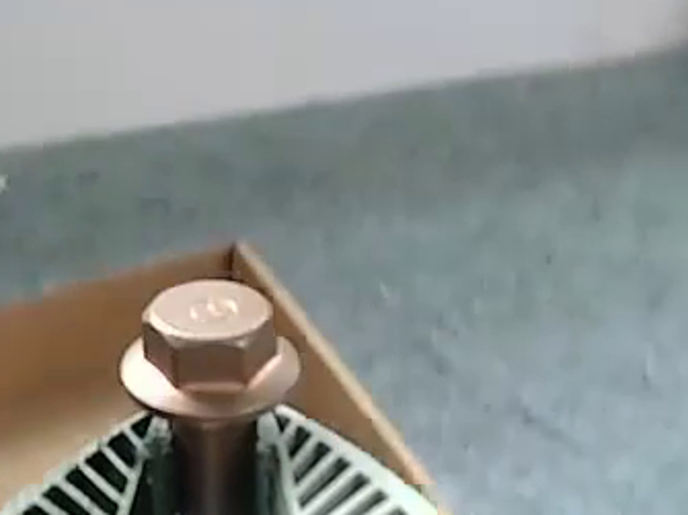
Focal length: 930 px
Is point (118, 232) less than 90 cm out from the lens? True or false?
True.
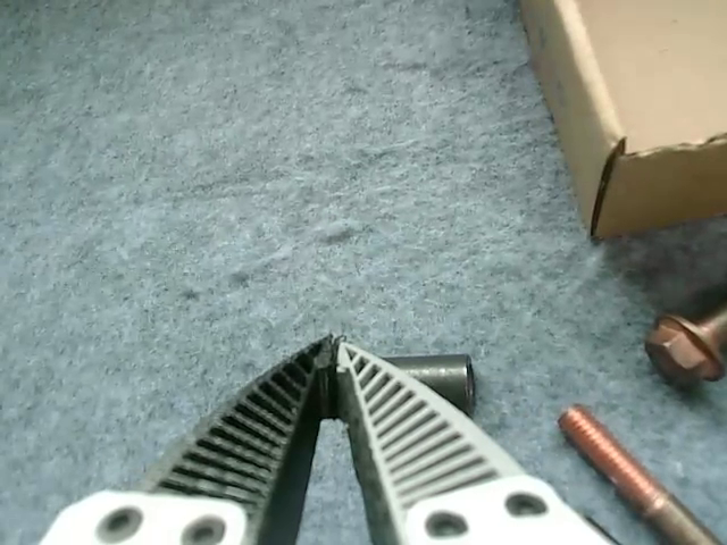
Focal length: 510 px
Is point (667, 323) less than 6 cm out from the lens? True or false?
False.
